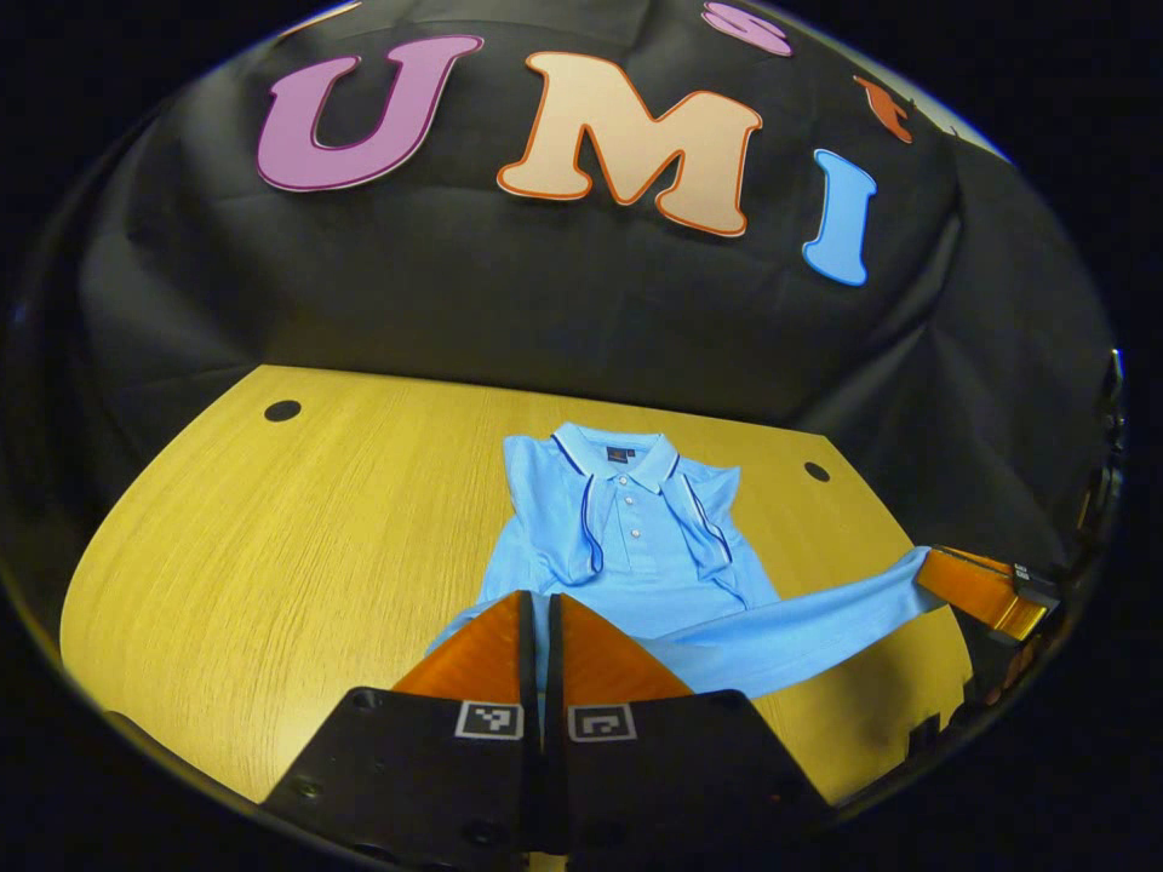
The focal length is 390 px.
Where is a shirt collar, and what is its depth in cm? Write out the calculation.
Location: (578, 440)
Edges: (552, 437), (675, 468)
Size in the image = √((675 - 552)² + (468 - 437)²) = 127 px
True size ≈ 15.8 cm
Depth = focal length × true size / size in the image = 390 × 15.8 / 127 = 48.5 cm
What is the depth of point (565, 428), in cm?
48.4
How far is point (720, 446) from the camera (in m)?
0.54
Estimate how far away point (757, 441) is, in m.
0.58
